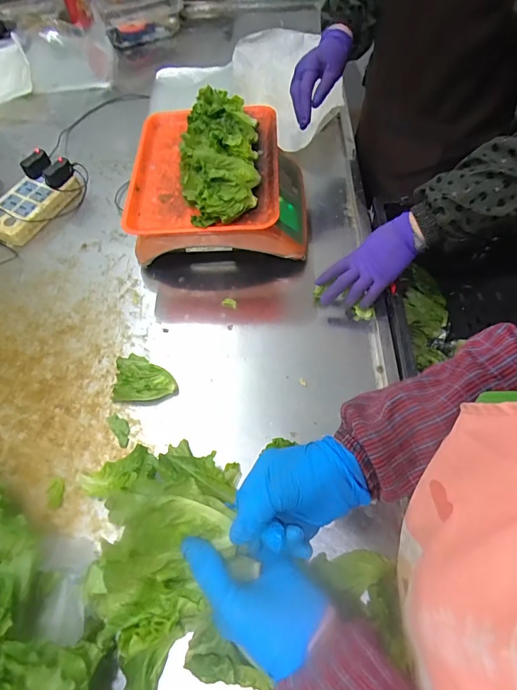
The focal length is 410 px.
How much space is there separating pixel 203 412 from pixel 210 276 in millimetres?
273

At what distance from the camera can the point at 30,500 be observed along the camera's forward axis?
0.531 m

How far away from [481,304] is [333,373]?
468 mm

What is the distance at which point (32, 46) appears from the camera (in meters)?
1.152

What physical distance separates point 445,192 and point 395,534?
1.415 ft

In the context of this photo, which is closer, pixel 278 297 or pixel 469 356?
pixel 469 356

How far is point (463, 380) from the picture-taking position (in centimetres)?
33.4

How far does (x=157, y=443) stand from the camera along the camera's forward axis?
559mm

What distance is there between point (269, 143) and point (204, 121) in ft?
0.364

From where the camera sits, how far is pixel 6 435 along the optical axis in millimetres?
578

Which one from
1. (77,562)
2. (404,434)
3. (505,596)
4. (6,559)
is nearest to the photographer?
(505,596)

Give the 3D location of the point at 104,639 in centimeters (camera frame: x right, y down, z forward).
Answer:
(-12.0, 22.8, 31.6)

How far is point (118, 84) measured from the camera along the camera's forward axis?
1.111 m

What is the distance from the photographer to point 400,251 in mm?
568

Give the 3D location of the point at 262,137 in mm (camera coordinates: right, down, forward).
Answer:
(7, -349, 686)

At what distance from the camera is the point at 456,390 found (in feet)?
1.091

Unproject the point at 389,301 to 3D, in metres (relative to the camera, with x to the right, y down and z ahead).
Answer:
(0.197, -0.066, 0.614)

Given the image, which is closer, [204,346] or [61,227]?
[204,346]

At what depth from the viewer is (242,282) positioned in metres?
0.734

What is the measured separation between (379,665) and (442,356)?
529 mm

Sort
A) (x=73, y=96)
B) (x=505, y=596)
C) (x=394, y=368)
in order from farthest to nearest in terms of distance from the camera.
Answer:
(x=73, y=96) > (x=394, y=368) > (x=505, y=596)

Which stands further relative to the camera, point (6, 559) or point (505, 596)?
point (6, 559)

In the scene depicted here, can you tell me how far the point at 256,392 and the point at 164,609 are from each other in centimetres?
30.6
